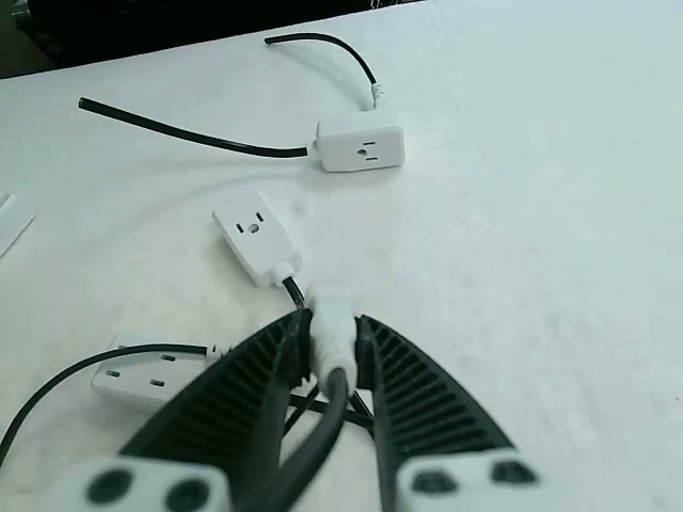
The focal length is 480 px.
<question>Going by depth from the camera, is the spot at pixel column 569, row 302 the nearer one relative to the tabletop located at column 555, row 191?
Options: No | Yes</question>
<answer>Yes</answer>
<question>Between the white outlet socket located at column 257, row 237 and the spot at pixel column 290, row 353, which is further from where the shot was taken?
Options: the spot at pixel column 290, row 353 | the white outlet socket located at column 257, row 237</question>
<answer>the white outlet socket located at column 257, row 237</answer>
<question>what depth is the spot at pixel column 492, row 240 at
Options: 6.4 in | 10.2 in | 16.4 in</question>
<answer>10.2 in</answer>
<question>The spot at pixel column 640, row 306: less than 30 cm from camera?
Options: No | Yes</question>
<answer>Yes</answer>
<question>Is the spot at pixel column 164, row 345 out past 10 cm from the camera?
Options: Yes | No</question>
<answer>Yes</answer>
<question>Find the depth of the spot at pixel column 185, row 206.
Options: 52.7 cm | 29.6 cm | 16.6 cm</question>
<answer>29.6 cm</answer>
